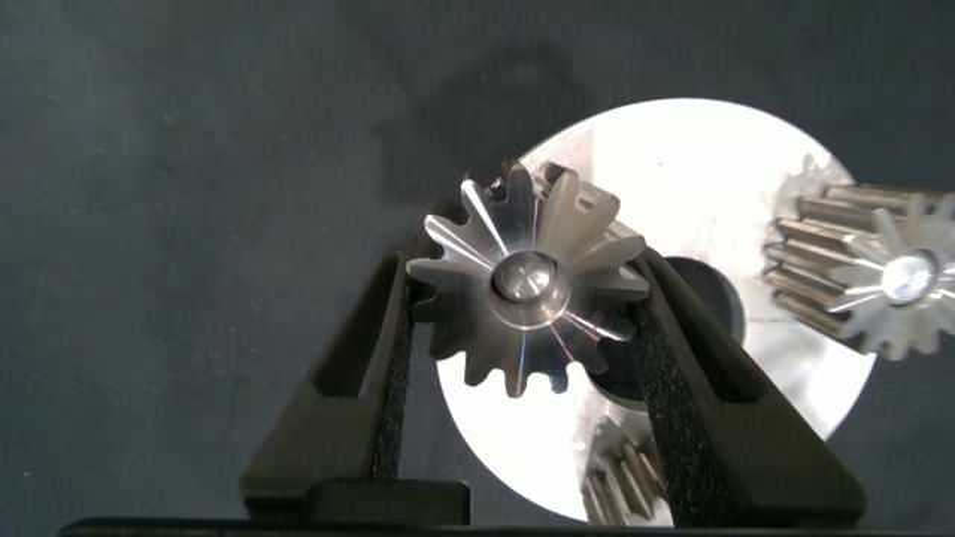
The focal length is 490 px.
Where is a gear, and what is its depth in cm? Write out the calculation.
Position in the image: (534, 284)
Endpoints: (516, 166), (538, 372)
Apparent size = sqrt((538 - 516)**2 + (372 - 166)**2) = 207 px
Physical size ~ 4.4 cm
Depth = focal length * physical size / apparent size = 490 * 4.4 / 207 = 10.4 cm
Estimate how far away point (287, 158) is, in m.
0.138
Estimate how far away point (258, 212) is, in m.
0.141
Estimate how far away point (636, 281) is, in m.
0.102
